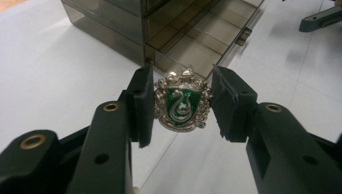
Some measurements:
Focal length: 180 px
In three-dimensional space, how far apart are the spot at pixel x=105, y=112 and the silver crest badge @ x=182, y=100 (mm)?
Around 39 mm.

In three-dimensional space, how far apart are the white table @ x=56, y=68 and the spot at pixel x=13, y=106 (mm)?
Around 58 mm.

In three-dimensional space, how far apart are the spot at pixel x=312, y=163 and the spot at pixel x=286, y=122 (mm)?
Around 18 mm.

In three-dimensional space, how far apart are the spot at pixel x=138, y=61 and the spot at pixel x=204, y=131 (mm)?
Around 112 mm.

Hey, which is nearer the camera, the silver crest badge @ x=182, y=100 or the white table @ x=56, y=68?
It looks like the silver crest badge is nearer.

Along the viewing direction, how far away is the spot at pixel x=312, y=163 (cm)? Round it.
I'd say 5 cm.

